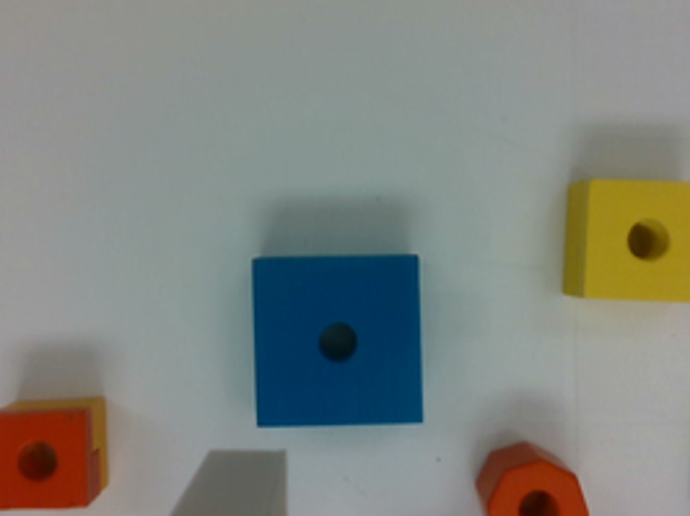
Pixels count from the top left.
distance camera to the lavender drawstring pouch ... Not in frame
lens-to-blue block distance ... 0.343 metres
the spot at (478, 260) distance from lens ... 0.358 metres
